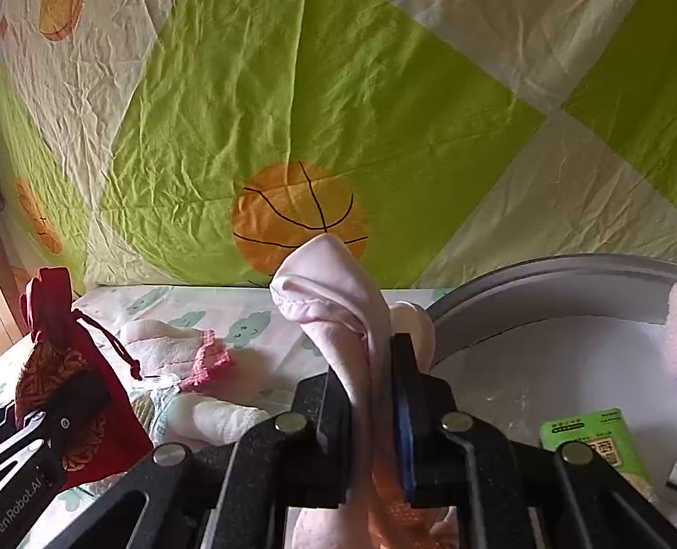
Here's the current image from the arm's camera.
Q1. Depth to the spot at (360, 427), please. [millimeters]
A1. Around 91 millimeters.

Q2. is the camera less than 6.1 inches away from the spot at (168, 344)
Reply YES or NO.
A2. NO

